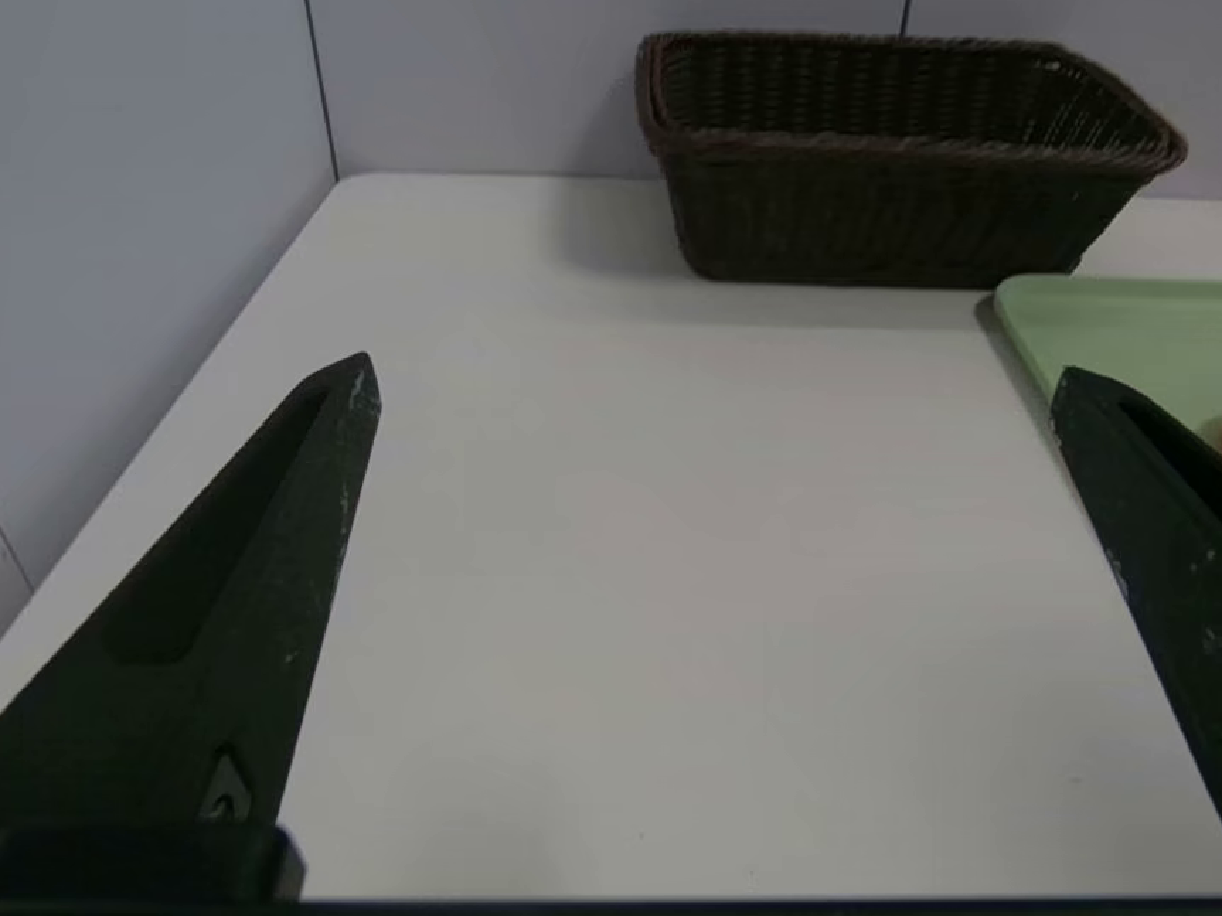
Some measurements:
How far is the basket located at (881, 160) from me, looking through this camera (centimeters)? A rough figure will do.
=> 46 cm
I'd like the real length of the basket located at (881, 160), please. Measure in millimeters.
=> 261 mm
